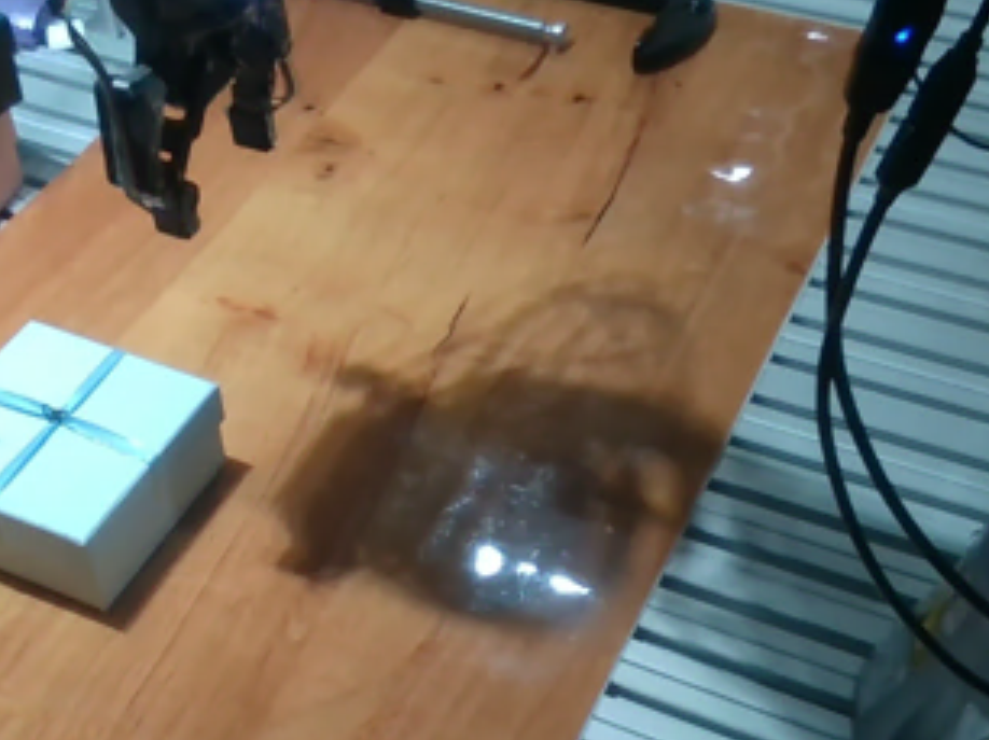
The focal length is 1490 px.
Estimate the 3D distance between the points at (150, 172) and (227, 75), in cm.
8.0
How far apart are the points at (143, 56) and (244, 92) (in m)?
0.11
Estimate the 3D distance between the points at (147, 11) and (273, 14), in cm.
10.9
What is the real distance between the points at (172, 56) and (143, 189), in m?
0.07
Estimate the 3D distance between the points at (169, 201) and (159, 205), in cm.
0.6
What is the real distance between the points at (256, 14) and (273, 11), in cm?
1.1
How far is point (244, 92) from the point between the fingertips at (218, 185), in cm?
5.5
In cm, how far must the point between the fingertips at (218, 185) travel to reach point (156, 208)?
6.0
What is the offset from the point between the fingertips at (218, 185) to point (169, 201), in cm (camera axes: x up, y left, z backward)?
-2.0, 1.9, 5.4
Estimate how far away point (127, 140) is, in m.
0.74
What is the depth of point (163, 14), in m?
0.72
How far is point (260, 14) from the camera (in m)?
0.82
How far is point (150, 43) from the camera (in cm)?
73.4
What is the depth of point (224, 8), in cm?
72.6
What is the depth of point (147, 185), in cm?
75.5
